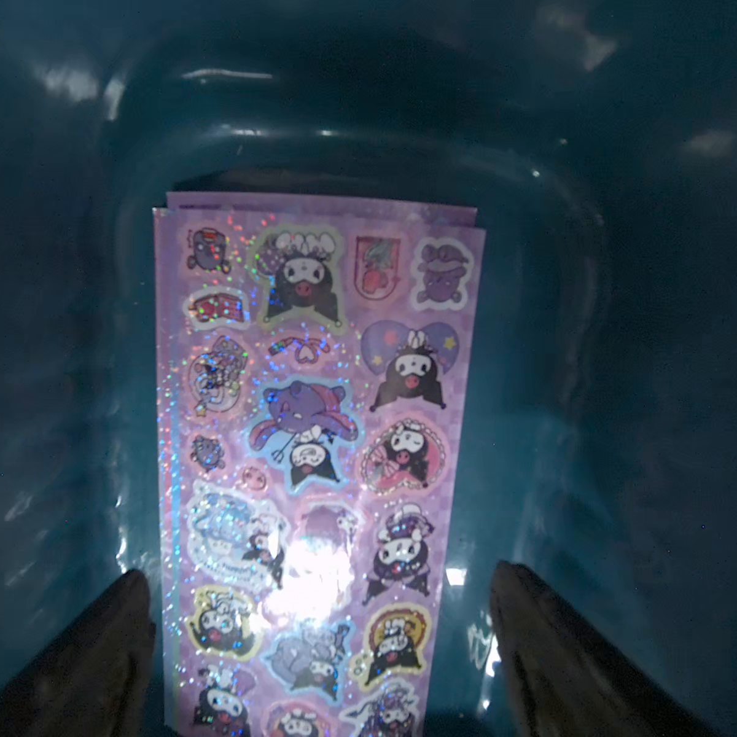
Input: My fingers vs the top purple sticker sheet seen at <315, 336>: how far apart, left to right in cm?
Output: left: 0.3
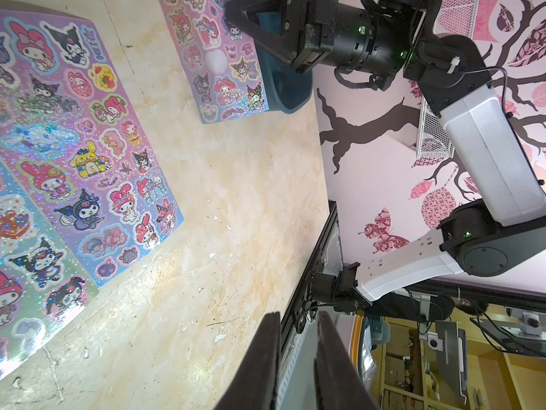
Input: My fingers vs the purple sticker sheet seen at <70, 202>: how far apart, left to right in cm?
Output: left: 15.5
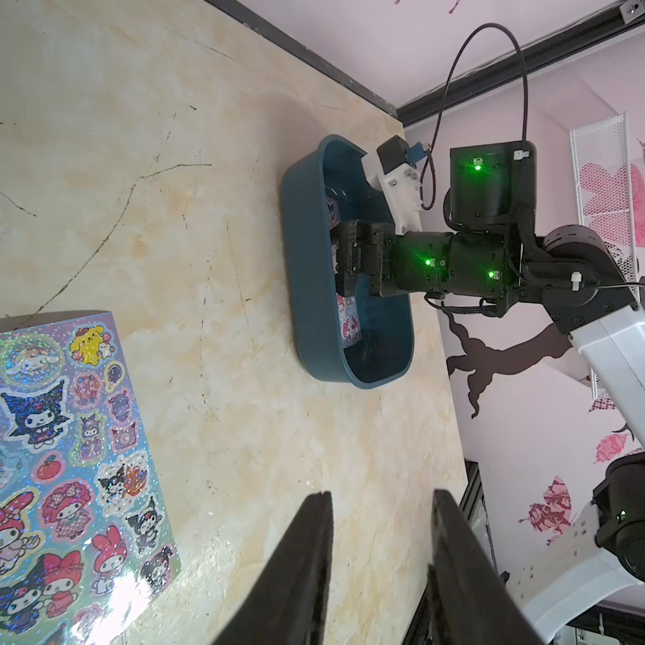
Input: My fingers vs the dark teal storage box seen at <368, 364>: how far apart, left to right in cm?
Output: left: 0.6
